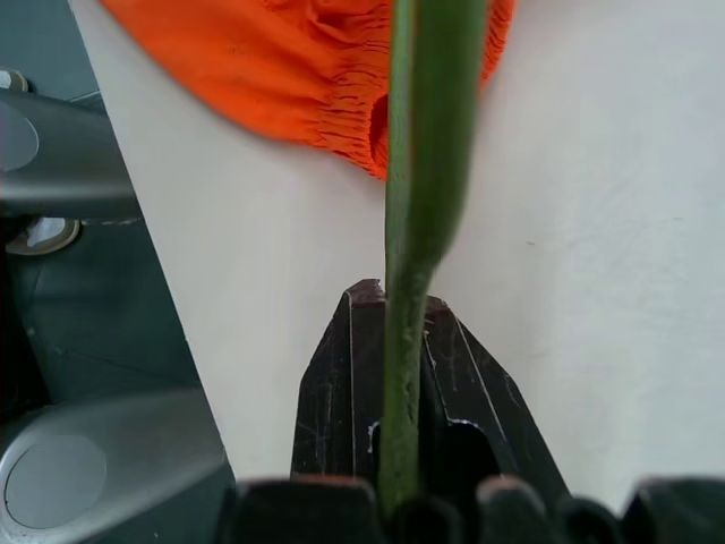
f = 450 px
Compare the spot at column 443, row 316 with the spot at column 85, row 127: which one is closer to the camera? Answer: spot at column 443, row 316
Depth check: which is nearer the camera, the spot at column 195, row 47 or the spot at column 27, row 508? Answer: spot at column 195, row 47
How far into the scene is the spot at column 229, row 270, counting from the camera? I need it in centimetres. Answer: 19
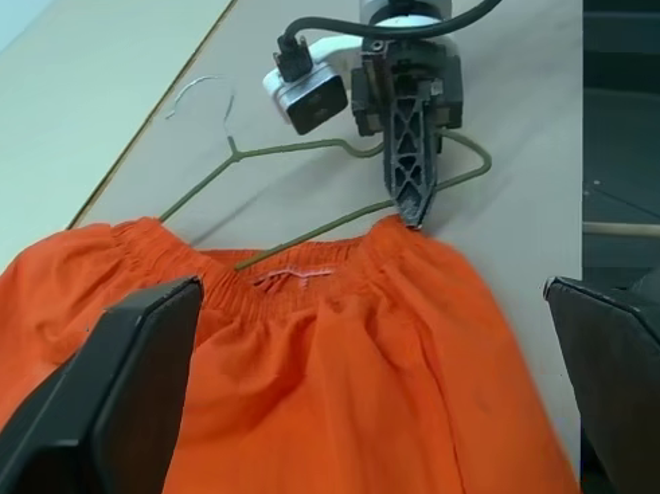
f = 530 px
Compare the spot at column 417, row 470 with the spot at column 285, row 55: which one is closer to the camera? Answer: spot at column 417, row 470
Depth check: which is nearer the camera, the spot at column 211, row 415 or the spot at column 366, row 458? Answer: spot at column 366, row 458
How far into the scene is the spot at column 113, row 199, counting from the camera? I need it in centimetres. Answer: 46
